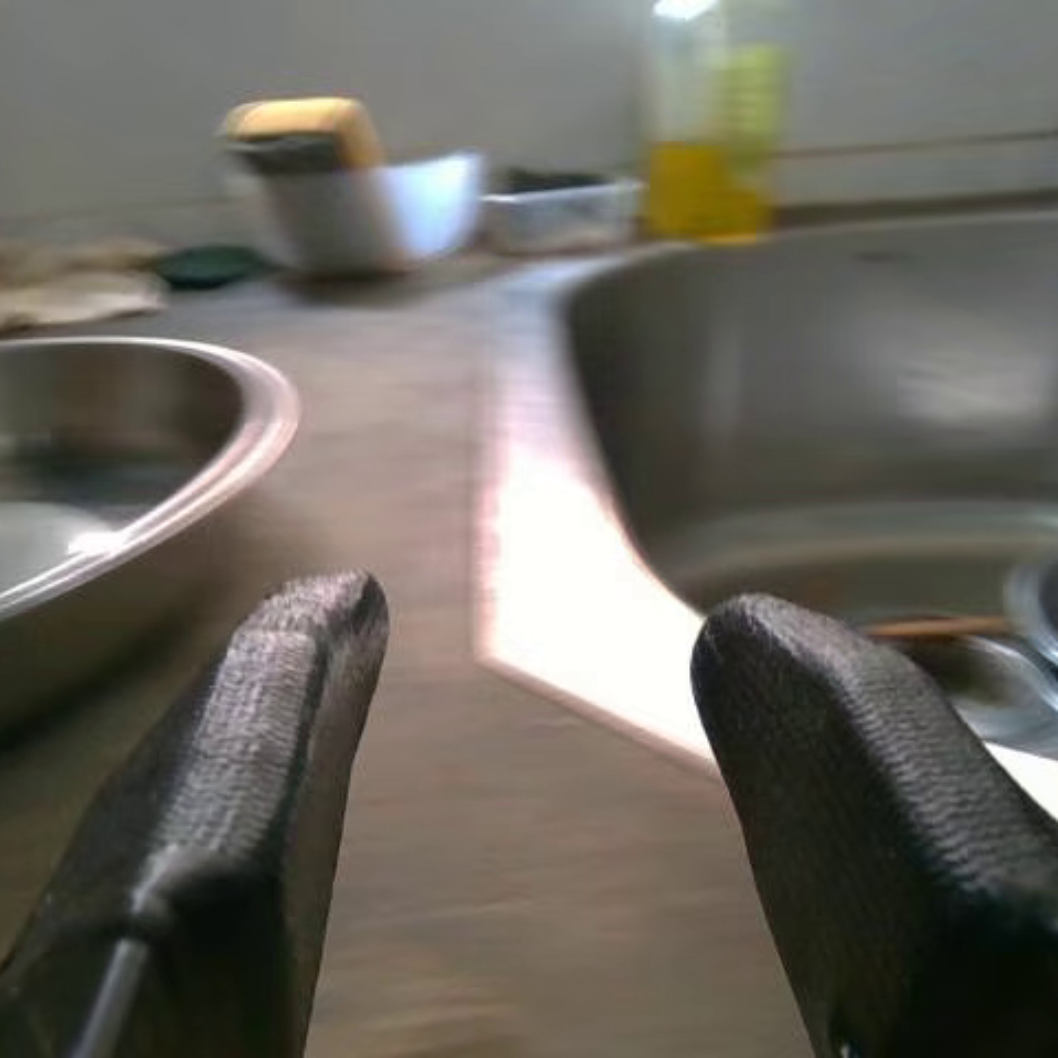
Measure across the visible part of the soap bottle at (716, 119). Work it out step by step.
True size: about 7.3 cm
Edge pixels: (647, 118), (780, 121)
Size in the image = sqrt((780 - 647)^2 + (121 - 118)^2) = 133 px
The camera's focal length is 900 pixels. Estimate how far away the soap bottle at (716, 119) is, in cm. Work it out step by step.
Depth = focal length * true size / size in the image = 900 * 7.3 / 133 = 49.4 cm
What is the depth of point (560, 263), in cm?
48.8
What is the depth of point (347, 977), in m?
0.104
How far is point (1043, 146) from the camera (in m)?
0.559
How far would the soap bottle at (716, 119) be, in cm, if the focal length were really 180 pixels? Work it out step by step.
Depth = focal length * true size / size in the image = 180 * 7.3 / 133 = 9.9 cm
